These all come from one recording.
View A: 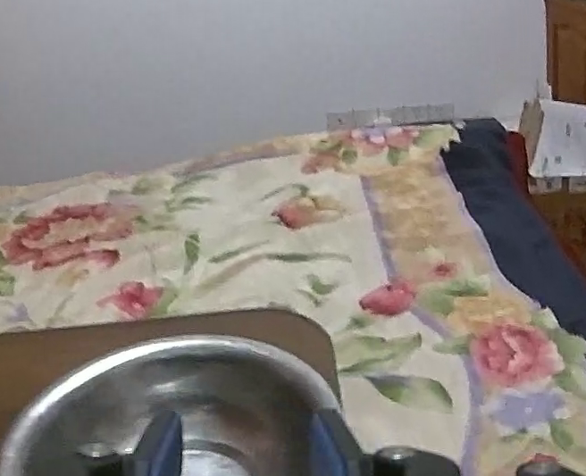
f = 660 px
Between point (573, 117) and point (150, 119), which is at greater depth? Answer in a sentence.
Point (150, 119) is more distant.
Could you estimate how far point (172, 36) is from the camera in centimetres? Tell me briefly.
197 cm or so.
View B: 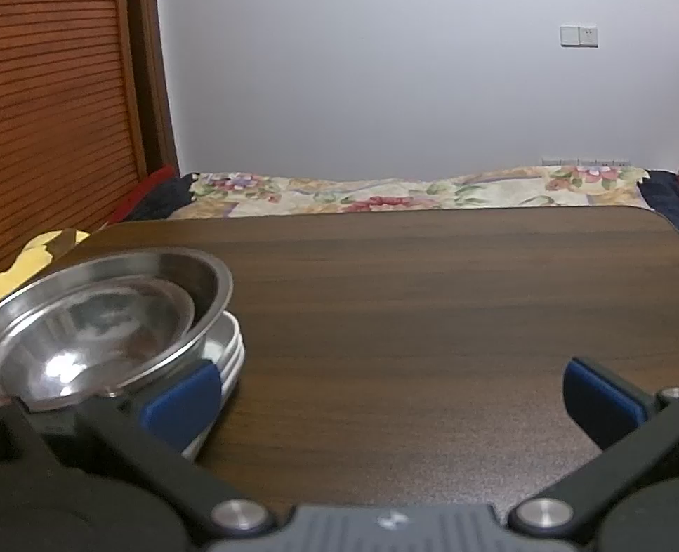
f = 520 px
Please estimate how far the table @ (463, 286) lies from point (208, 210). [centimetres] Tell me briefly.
Looks like 114 cm.
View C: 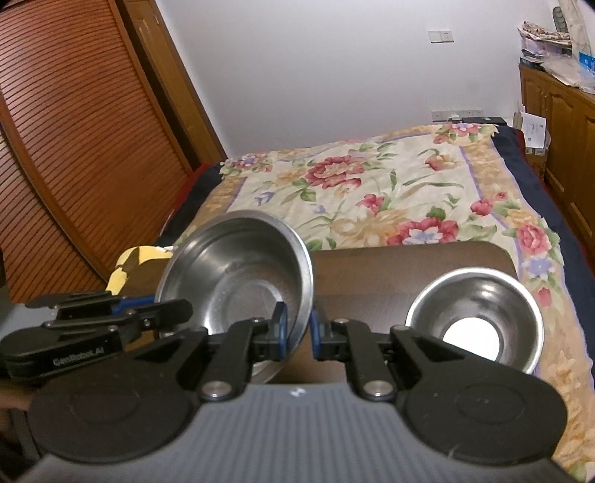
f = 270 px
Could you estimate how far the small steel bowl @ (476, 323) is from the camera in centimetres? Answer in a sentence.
Its depth is about 22 cm.
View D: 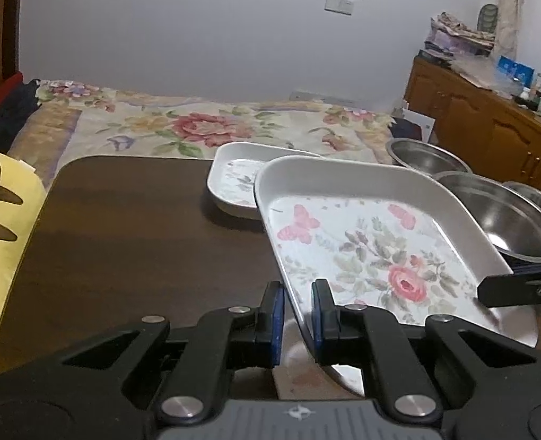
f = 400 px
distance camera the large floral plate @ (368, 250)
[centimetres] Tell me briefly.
Looks like 20 cm.
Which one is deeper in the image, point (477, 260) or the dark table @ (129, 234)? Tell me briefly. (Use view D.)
The dark table @ (129, 234), I'd say.
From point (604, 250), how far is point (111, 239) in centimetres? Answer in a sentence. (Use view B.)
That's roughly 54 cm.
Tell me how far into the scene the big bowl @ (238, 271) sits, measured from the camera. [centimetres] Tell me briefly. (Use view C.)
20 cm or so.
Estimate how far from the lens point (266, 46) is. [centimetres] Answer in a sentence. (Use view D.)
It's about 204 cm away.
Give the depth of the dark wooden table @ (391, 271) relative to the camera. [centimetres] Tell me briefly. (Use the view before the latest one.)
Around 31 cm.
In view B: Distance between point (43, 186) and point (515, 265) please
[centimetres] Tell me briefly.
approx 108 cm
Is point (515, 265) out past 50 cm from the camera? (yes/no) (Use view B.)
No
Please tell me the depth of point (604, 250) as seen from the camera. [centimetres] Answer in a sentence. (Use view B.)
The camera is 41 cm from point (604, 250).
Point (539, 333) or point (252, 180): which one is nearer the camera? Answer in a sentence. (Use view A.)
That would be point (539, 333).
